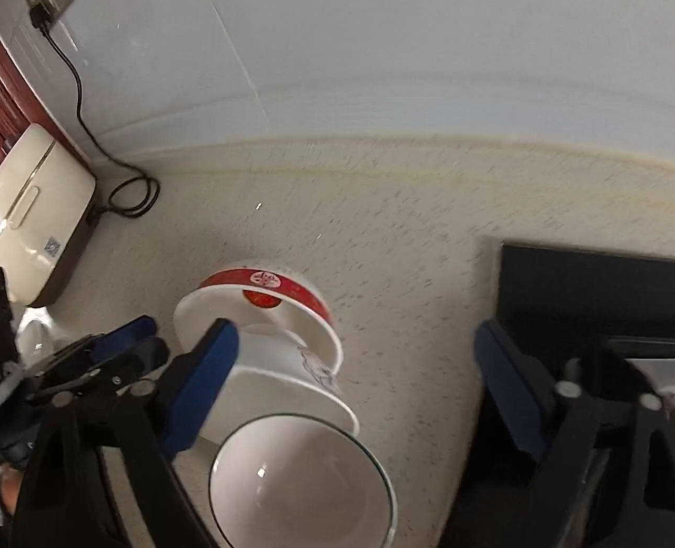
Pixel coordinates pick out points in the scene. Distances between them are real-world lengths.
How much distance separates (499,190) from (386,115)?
0.121 metres

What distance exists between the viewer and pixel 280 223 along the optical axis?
0.312 meters

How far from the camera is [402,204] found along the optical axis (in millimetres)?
280

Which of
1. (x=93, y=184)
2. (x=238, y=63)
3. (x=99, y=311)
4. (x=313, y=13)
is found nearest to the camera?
(x=313, y=13)

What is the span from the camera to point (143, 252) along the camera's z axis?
1.197ft

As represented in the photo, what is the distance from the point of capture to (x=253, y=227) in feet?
1.054

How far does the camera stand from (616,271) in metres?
0.184

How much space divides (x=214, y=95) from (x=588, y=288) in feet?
1.282

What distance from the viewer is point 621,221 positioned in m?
0.202

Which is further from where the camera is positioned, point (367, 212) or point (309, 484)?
point (367, 212)

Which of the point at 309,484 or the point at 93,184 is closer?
the point at 309,484

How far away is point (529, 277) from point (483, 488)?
152 millimetres

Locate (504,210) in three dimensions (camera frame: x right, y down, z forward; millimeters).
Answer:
(141, -51, 245)

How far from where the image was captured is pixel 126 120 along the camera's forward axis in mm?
366

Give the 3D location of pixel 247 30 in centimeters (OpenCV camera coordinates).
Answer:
(-8.1, -20.4, 21.4)

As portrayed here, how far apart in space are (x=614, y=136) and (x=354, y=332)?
0.272 meters

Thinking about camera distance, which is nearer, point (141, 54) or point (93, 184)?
point (141, 54)

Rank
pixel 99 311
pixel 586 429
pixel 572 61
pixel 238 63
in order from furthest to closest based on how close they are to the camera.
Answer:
pixel 99 311 > pixel 238 63 > pixel 572 61 > pixel 586 429

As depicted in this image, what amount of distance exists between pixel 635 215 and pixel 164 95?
0.517m

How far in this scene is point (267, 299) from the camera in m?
0.170

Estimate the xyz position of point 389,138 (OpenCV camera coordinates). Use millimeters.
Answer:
(47, -124, 277)

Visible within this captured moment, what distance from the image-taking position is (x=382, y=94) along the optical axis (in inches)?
9.50

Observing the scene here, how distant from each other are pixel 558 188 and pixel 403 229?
0.151 metres
